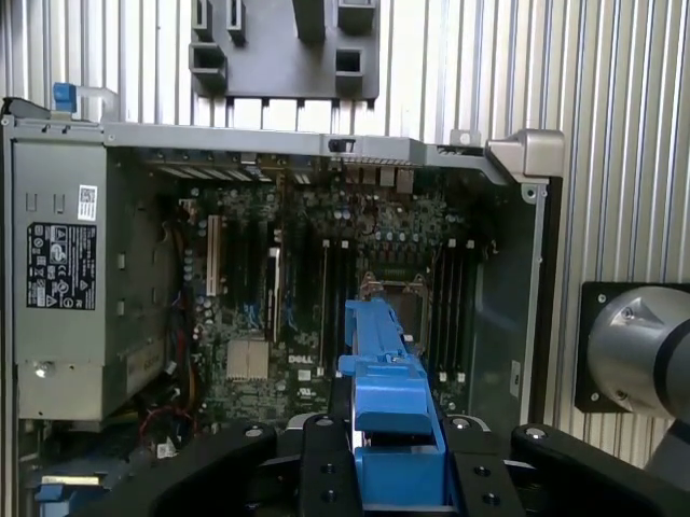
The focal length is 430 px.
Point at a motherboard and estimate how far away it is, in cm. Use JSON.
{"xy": [278, 250], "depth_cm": 40.5}
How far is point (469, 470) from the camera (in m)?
0.09
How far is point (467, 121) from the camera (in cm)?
49.1
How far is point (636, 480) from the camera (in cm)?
9.0
